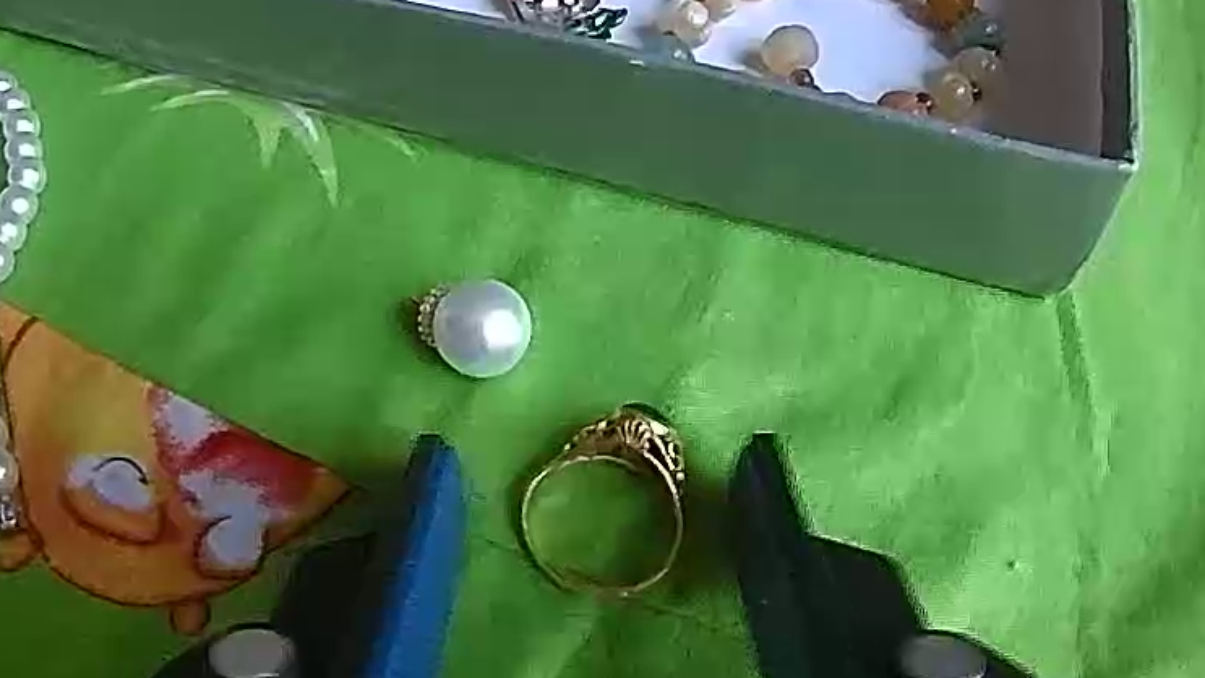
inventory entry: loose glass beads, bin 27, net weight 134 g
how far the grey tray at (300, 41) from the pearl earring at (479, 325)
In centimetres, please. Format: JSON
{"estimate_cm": 6.1}
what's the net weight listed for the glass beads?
134 g
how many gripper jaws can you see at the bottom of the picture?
there are two gripper jaws.
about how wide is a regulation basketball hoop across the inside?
it's about 18 inches, or roughly 46 cm, across.
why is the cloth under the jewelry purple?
it's not purple, it's green
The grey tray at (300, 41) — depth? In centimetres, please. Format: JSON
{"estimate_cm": 16.0}
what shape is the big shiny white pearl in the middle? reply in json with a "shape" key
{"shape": "sphere"}
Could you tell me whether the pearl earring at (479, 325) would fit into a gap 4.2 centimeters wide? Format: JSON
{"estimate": true}
